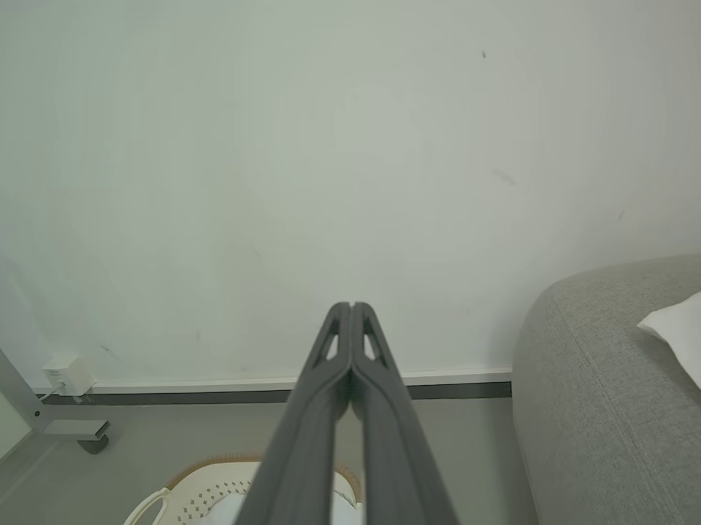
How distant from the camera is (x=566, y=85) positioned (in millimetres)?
463

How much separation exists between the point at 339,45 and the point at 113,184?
1.516 feet

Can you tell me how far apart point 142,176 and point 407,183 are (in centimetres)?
45.4

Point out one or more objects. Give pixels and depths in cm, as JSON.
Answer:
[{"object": "seat", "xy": [613, 393], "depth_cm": 27.4}, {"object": "basket", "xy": [211, 489], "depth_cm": 52.0}]

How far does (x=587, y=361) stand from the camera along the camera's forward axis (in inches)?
12.46

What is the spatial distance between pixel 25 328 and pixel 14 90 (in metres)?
0.580

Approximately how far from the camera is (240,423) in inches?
30.47

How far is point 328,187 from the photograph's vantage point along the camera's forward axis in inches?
22.77

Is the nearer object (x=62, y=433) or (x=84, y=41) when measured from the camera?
(x=84, y=41)

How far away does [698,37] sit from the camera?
412 millimetres

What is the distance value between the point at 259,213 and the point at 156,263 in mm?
256

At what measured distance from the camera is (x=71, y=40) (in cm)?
55.5

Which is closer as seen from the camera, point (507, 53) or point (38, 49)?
point (507, 53)

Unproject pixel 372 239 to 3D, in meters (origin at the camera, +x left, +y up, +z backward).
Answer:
(-0.035, 0.038, -0.600)

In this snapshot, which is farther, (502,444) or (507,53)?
(502,444)

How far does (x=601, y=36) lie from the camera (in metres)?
0.434

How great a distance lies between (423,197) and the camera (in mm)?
557

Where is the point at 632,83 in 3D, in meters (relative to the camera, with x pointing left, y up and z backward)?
(-0.355, 0.227, -0.446)
